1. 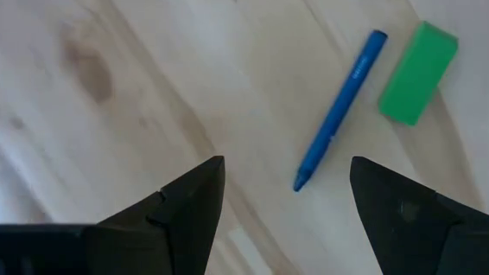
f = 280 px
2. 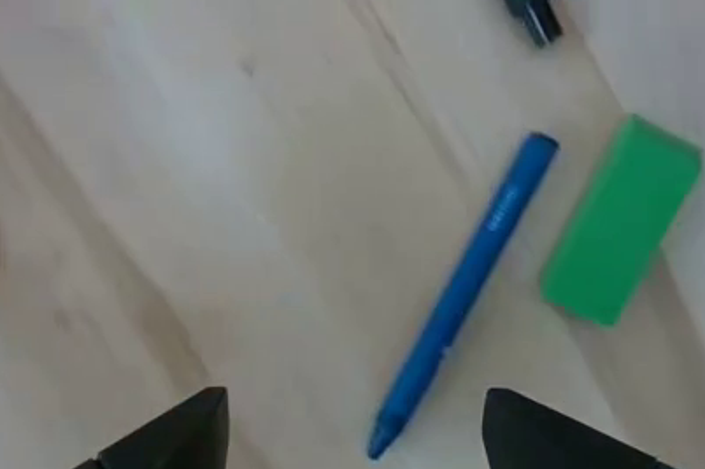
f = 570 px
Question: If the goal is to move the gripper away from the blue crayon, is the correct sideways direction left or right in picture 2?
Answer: Left

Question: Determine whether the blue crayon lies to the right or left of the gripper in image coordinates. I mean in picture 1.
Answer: Right

